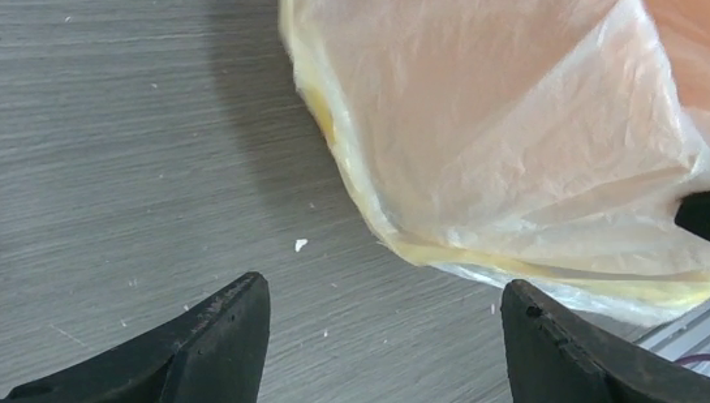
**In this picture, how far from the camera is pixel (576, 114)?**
Approx. 8.1 inches.

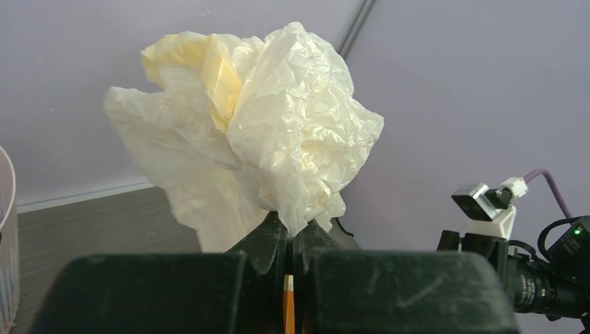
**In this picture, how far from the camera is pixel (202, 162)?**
Approx. 5.7 inches.

